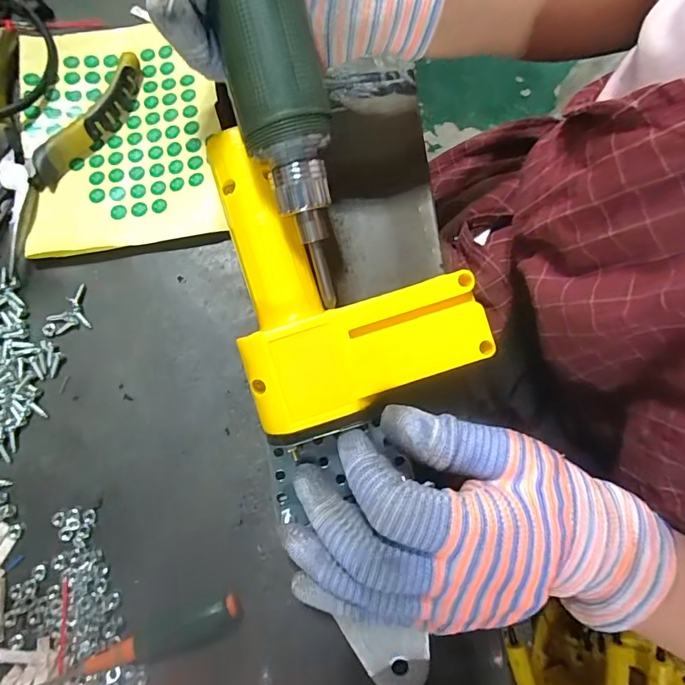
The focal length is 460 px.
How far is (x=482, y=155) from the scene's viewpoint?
0.39m

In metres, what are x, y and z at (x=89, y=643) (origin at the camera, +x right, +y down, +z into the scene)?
(-0.128, 0.150, 0.229)

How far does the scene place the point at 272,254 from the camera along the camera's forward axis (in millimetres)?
215

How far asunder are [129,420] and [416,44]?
23.9 cm

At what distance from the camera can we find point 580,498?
209mm

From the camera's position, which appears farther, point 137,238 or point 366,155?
point 366,155

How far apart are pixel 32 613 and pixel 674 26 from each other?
1.300 feet

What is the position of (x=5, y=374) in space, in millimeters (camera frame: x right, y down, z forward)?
(-187, 17, 242)

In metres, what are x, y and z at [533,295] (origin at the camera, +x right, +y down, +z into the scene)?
(0.096, -0.025, 0.239)

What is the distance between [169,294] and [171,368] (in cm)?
4.3

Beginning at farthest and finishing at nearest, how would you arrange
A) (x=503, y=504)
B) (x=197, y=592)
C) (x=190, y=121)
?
(x=190, y=121) > (x=197, y=592) > (x=503, y=504)

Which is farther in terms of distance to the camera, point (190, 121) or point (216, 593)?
point (190, 121)

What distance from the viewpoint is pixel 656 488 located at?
228mm

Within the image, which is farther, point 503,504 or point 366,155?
point 366,155

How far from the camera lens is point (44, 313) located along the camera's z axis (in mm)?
253

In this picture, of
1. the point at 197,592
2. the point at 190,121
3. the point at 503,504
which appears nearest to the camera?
the point at 503,504

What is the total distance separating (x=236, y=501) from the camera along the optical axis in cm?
24.9

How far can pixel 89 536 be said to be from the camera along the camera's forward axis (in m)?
0.24

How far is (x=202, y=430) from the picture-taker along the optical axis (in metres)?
0.25

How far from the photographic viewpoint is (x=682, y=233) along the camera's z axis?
0.17 metres

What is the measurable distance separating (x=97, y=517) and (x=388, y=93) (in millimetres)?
302

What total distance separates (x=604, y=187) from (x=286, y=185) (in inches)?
5.02

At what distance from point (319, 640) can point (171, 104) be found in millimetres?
315
